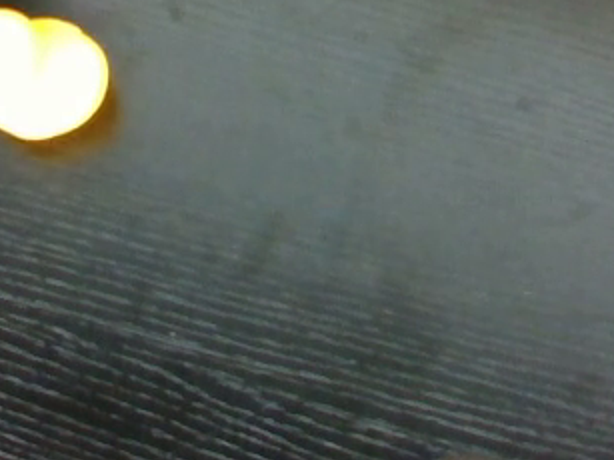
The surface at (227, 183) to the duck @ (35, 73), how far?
80 mm

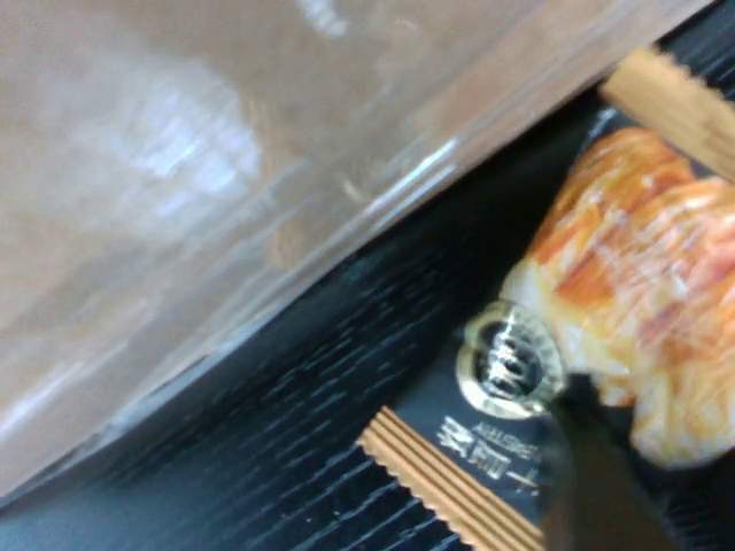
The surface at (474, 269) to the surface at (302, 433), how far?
54 mm

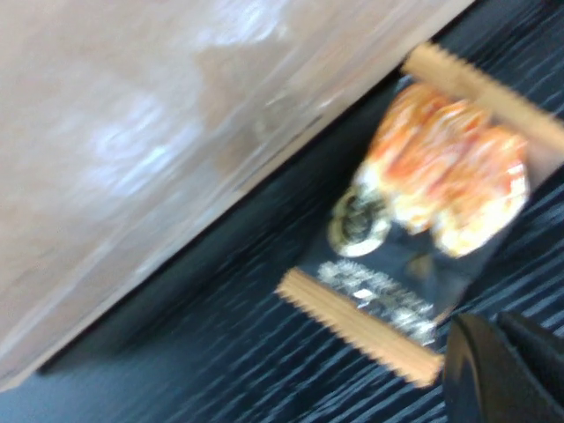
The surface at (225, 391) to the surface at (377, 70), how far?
127 mm

